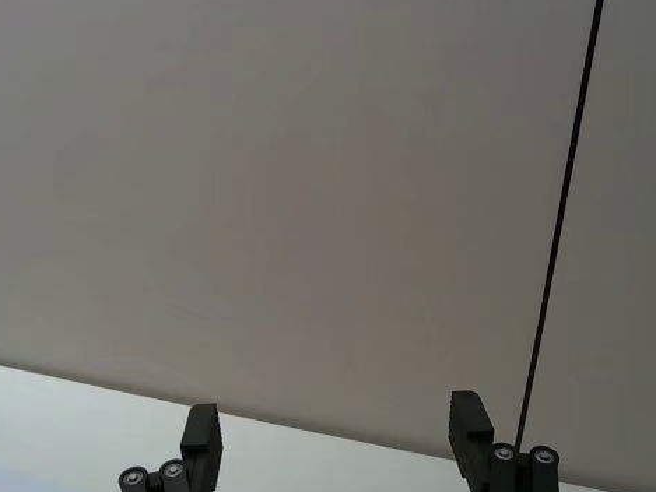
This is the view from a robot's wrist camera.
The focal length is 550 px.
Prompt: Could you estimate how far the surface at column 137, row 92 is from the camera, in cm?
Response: 46.8 centimetres.

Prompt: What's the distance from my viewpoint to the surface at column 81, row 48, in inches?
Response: 18.6 inches.

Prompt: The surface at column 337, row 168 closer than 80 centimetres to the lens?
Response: Yep.

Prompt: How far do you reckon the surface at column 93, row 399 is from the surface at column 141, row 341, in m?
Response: 0.070 metres.

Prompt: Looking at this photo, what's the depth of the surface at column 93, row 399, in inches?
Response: 20.3 inches.

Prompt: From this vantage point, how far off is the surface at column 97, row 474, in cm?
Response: 42.3 centimetres.

